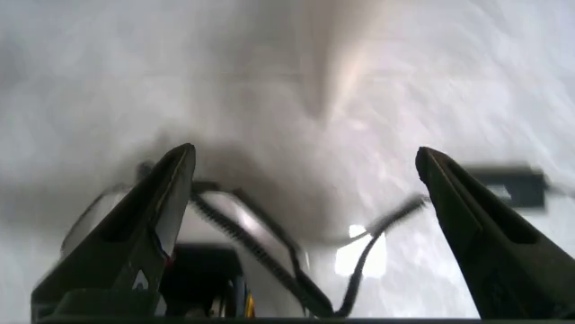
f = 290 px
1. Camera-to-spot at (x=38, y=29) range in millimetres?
790 mm
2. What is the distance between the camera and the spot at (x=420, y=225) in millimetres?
709 mm
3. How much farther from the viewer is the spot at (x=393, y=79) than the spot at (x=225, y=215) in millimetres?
205 mm
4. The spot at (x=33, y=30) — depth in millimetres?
791 mm
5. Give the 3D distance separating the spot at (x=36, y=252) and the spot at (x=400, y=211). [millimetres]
983 mm
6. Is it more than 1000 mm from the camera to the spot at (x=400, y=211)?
no
